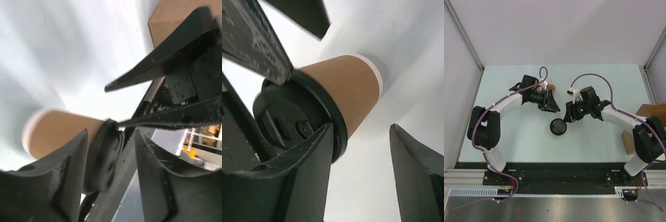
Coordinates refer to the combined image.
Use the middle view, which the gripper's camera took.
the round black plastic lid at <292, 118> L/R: Left.
